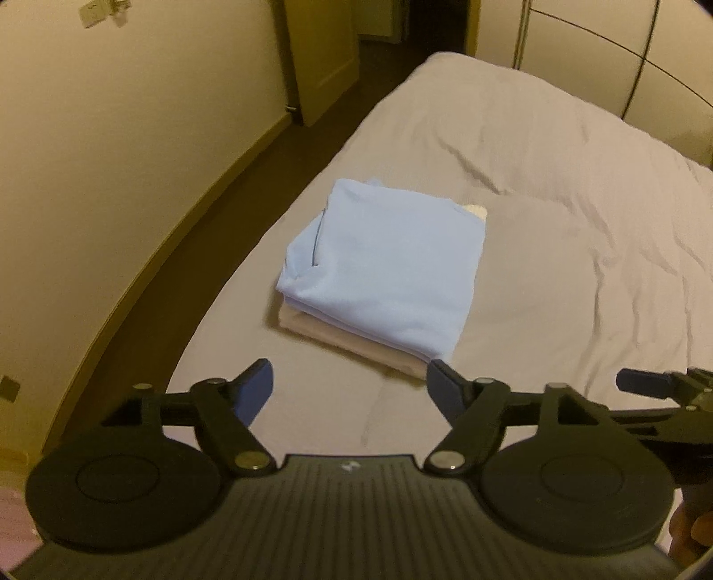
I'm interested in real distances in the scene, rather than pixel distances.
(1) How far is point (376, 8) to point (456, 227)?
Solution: About 120.7 inches apart.
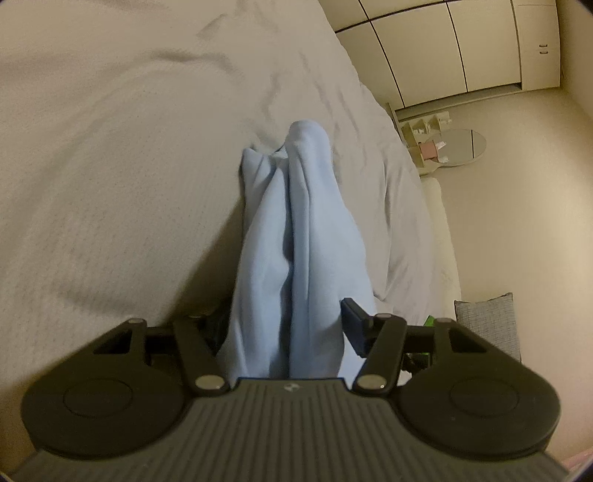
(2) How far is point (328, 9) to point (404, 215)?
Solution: About 67.8 inches apart.
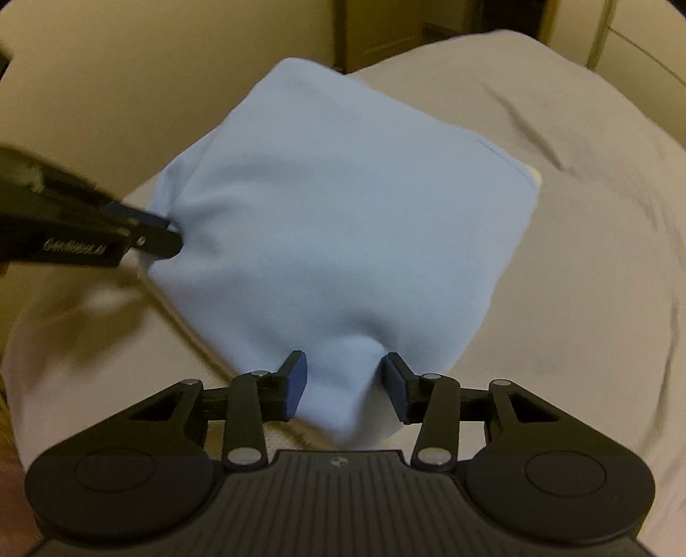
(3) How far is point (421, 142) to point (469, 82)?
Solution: About 15.1 inches apart.
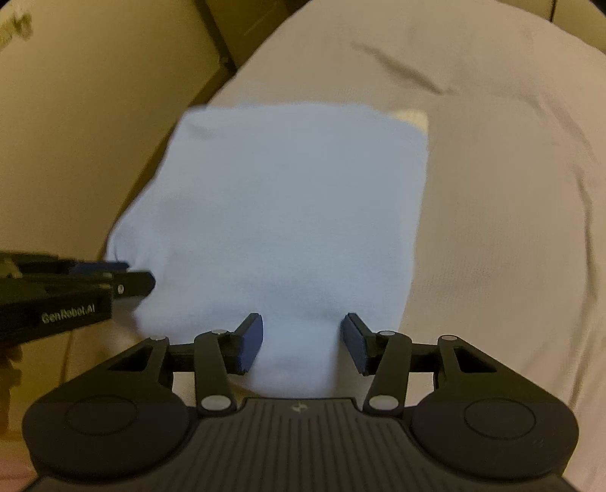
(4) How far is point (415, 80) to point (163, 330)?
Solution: About 17.3 inches apart.
